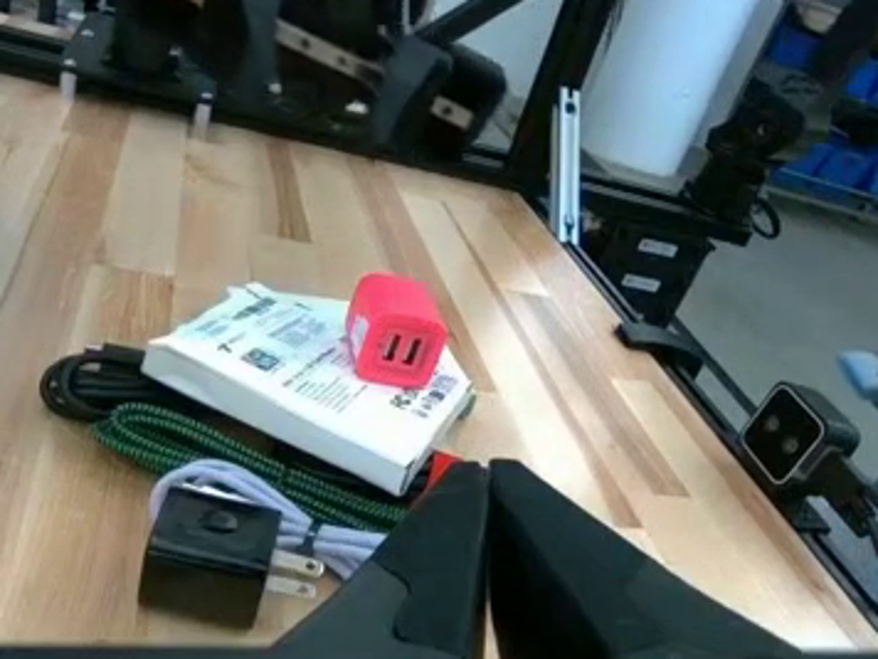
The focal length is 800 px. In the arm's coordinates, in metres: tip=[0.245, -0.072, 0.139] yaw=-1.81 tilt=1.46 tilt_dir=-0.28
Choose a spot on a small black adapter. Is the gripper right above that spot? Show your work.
Small black adapter: at (210, 571)
Where the gripper would land: below the picture
Offset right in the picture ~ -0.039 m
Offset up in the picture ~ 0.102 m
Picture right, in the arm's axes = (cos(yaw), sin(yaw)) = (cos(-1.81), sin(-1.81)) = (-0.237, -0.972)
Picture up, in the arm's axes = (-sin(yaw), cos(yaw)) = (0.972, -0.237)
Move = offset right * picture right + offset up * picture up = -0.039 * (-0.237, -0.972) + 0.102 * (0.972, -0.237) = (0.108, 0.014) m
Goal = tip + move = (0.245, -0.072) + (0.108, 0.014) = (0.353, -0.058) m
Distance to move = sqrt(0.108**2 + 0.014**2) = 0.109 m
Lined up (within 0.02 m)? 0.109 >= 0.02, so no
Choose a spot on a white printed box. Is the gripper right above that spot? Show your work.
White printed box: at (304, 368)
Where the gripper would land: below the picture
Offset right in the picture ~ -0.029 m
Offset up in the picture ~ 0.202 m
Picture right, in the arm's axes = (cos(yaw), sin(yaw)) = (cos(-1.81), sin(-1.81)) = (-0.237, -0.972)
Picture up, in the arm's axes = (-sin(yaw), cos(yaw)) = (0.972, -0.237)
Move = offset right * picture right + offset up * picture up = -0.029 * (-0.237, -0.972) + 0.202 * (0.972, -0.237) = (0.203, -0.020) m
Goal = tip + move = (0.245, -0.072) + (0.203, -0.020) = (0.448, -0.092) m
Distance to move = sqrt(0.203**2 + (-0.020)**2) = 0.204 m
Lined up (within 0.02 m)? 0.204 >= 0.02, so no
